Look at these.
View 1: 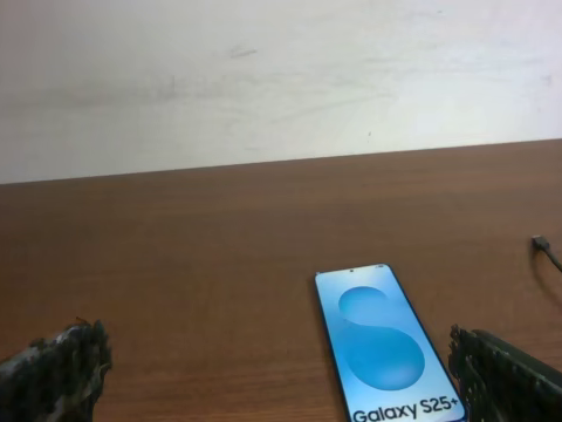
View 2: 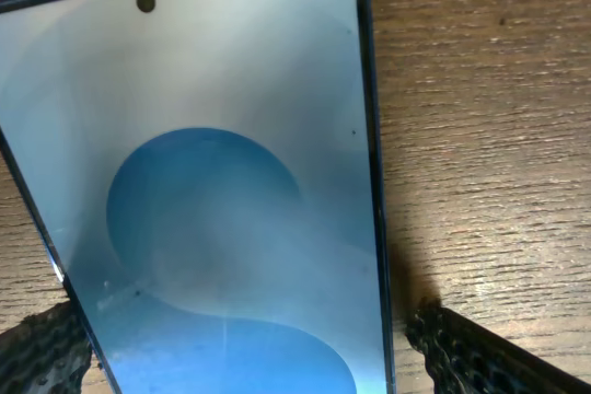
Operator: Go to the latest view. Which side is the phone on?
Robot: left
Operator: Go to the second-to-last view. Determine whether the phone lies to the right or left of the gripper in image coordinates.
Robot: right
